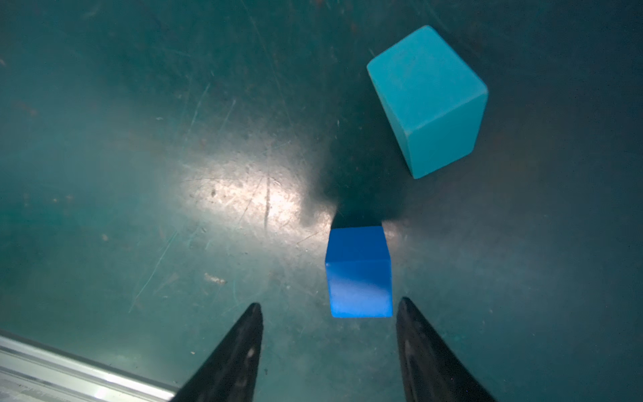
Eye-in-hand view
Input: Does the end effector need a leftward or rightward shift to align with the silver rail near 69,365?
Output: left
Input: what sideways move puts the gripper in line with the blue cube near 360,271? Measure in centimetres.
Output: right by 1.8
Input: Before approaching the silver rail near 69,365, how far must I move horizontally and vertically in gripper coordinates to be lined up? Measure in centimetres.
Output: left by 22.1, down by 13.5
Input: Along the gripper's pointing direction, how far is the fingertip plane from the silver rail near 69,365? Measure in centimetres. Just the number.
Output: 5.1
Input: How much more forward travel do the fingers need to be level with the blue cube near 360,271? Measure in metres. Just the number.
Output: 0.013
